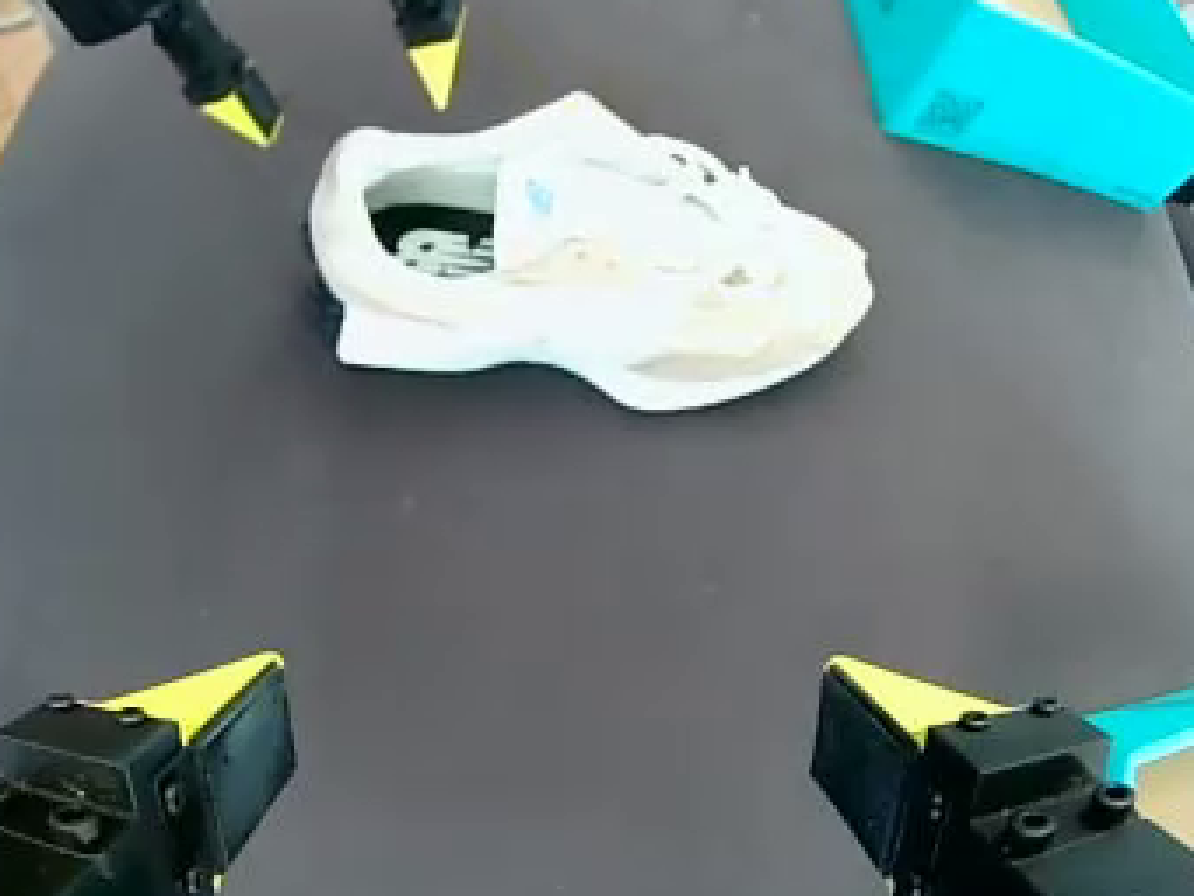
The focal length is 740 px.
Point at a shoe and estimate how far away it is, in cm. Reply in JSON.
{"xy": [597, 250], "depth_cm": 30.0}
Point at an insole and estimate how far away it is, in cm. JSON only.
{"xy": [432, 239], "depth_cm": 36.0}
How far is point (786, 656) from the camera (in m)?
0.348
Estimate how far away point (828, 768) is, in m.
0.108
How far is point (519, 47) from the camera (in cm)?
46.5
